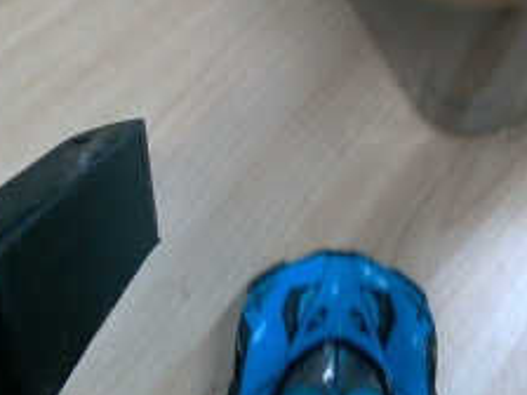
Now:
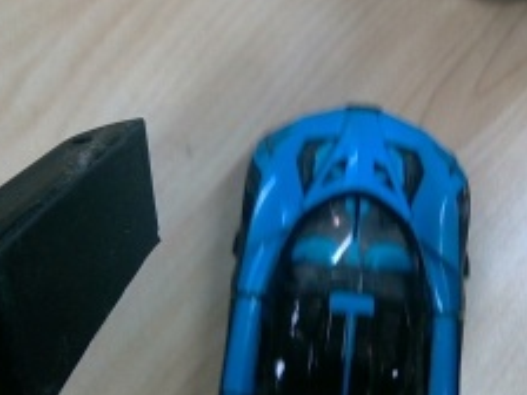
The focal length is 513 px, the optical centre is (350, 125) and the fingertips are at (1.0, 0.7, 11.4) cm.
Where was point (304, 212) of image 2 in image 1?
[290, 361]
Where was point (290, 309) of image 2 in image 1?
out of view
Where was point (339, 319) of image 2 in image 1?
out of view
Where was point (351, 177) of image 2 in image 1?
[330, 325]
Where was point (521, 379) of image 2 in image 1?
out of view
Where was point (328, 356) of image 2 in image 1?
out of view
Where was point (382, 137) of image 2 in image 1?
[357, 282]
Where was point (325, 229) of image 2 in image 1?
[309, 378]
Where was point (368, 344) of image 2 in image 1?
out of view
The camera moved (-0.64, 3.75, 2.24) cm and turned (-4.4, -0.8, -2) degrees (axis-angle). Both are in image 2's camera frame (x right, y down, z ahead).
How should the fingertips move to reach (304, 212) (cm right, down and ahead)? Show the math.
Same point in image 1: (290, 361)
Lens distortion: small
With the camera's turn undone = (290, 361) rotated by (4.4, 0.8, 2) degrees = (292, 312)
Parallax in y = 312 - 212 = 100 px
Pixels from centre = 312 - 125 = 187 px
Depth = (focal length × move down - pixels from centre × move ahead) / parallax = (513 × 3.75 - 187 × 2.24) / 100 = (1923.75 - 418.88) / 100 = 1504.87 / 100 = 15.0 cm
Right of the camera = (x - centre x) × depth / focal length = (304 - 350) × 15.0 / 513 = -1.3 cm
Down from the camera = (y - centre y) × depth / focal length = (212 - 125) × 15.0 / 513 = 2.5 cm
Offset = (right, down, depth) - fingertips = (-1.3, 2.5, 15.0) - (1.0, 0.7, 11.4) = (-2.3, 1.8, 3.6) cm
Between the fingers? no
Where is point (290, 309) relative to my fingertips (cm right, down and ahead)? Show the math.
Same point in image 1: out of view, so can't triangulate
Depth ≈ 13.3 cm
Right of the camera = (x - centre x) × depth / focal length = (290 - 350) × 13.3 / 513 = -1.6 cm
Down from the camera = (y - centre y) × depth / focal length = (309 - 125) × 13.3 / 513 = 4.8 cm
Offset = (right, down, depth) - fingertips = (-1.6, 4.8, 13.3) - (1.0, 0.7, 11.4) = (-2.6, 4.1, 1.9) cm
Between the fingers? no
